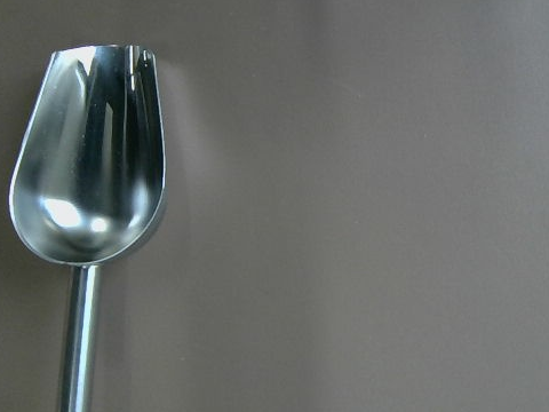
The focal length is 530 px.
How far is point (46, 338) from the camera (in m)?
0.36
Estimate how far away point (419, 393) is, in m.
0.34
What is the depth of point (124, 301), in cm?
35.8
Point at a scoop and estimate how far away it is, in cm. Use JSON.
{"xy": [88, 183], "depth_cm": 33.6}
